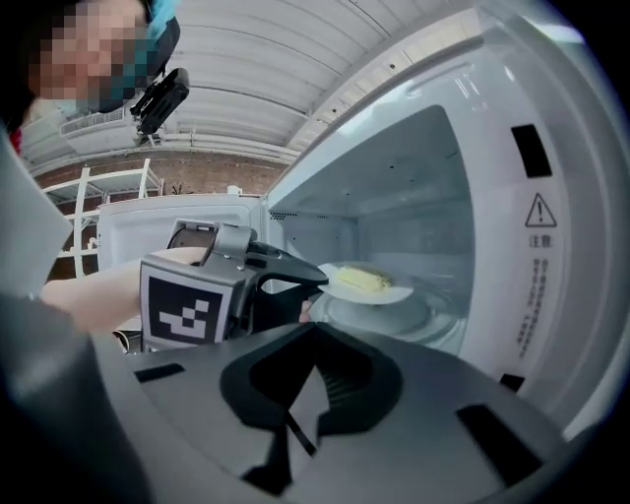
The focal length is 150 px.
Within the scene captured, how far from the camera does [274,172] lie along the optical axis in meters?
2.40

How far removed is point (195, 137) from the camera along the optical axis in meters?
1.36

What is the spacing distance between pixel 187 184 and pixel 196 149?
0.54 metres

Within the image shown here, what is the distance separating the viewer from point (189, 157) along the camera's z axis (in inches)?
64.12

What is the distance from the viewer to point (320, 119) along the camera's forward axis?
1.77 metres

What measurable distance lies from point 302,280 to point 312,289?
0.061 ft

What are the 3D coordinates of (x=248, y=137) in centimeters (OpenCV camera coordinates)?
(-114.0, -190.9, 202.8)

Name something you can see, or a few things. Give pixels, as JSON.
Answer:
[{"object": "microwave", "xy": [496, 257]}, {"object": "plate", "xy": [366, 286]}]

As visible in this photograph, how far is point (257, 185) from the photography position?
7.396 feet

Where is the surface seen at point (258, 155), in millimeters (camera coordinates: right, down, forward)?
(-924, -1527, 2057)

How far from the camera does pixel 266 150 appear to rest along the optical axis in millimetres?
1995

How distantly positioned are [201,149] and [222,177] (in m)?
0.55

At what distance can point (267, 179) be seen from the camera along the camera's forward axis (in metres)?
2.34

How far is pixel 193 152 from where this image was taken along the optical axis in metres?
1.65
